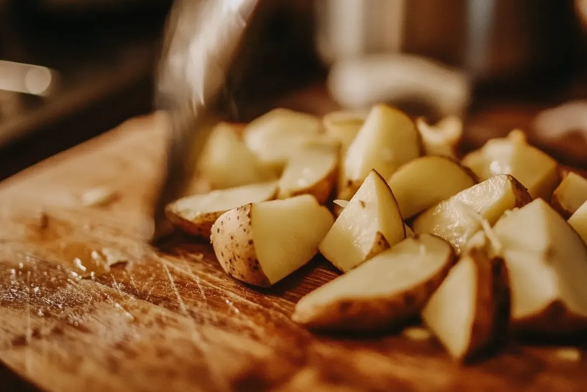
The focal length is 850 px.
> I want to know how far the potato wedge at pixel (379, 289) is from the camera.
~25.1 cm.
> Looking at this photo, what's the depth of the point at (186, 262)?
~30.5 cm.
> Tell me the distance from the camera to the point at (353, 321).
~25.1 cm.
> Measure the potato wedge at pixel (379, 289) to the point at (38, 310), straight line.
~11.2 cm.
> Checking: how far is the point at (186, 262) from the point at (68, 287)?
~4.2 cm.
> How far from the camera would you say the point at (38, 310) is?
~27.7 cm.
